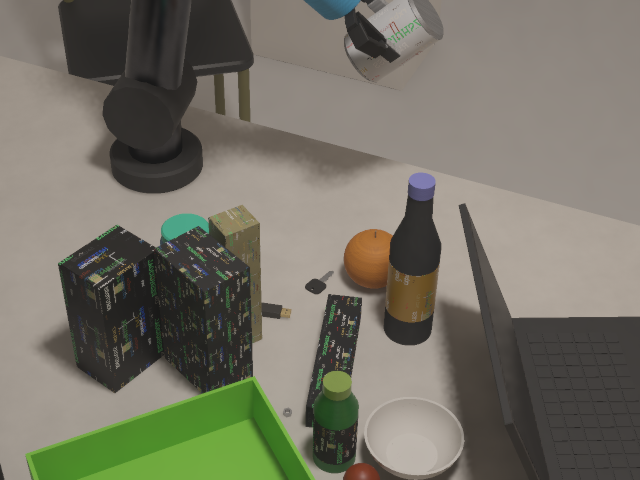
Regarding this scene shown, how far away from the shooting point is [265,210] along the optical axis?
1.537 meters

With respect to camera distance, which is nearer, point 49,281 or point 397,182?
point 49,281

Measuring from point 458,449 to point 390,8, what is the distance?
1.801 feet

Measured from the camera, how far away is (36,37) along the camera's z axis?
3570mm

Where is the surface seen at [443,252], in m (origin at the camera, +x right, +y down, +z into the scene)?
(0.167, 0.017, 1.475)

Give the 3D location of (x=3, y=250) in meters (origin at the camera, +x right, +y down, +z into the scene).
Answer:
(-0.424, 0.014, 1.461)

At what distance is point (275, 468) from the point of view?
46.83 inches

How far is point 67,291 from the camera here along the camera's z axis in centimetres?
121.5

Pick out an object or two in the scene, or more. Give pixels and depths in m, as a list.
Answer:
- bottle [335, 424]: 1.137 m
- box [335, 344]: 1.289 m

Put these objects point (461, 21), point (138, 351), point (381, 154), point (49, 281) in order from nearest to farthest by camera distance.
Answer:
point (138, 351)
point (49, 281)
point (381, 154)
point (461, 21)

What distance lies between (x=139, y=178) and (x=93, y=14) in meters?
1.348

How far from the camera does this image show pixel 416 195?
3.969ft

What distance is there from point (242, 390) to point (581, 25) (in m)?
2.819

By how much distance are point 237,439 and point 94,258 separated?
0.841 ft

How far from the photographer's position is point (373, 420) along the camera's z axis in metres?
1.209

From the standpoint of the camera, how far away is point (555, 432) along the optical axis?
1222 mm

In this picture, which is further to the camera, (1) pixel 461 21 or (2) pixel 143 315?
(1) pixel 461 21

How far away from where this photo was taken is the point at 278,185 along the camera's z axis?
62.26 inches
